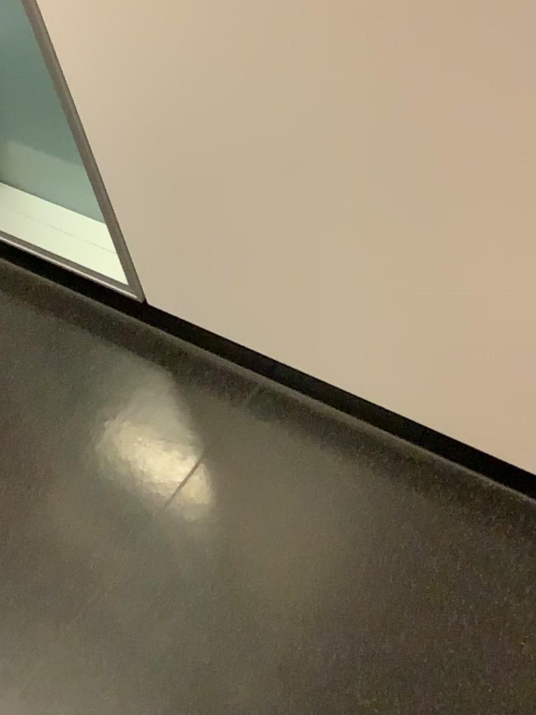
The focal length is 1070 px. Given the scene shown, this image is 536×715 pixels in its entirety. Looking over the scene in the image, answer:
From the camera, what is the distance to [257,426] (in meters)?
1.49

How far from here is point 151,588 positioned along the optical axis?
1.37 metres

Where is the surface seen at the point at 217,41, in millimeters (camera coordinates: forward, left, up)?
(1034, 50, 311)

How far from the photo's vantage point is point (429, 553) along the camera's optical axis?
4.38 feet

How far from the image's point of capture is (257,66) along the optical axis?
1028 mm

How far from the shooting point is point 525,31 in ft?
2.66

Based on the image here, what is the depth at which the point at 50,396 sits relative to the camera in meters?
1.59

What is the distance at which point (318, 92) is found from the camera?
100 cm

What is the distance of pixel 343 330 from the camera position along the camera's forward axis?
1.29m

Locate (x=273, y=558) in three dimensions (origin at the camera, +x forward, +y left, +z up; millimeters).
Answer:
(1367, -6, -247)

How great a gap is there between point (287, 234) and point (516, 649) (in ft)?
1.74

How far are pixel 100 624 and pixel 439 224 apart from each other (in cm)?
66

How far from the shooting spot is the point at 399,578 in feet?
4.33

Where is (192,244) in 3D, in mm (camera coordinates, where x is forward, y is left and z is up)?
(1352, 97, 143)
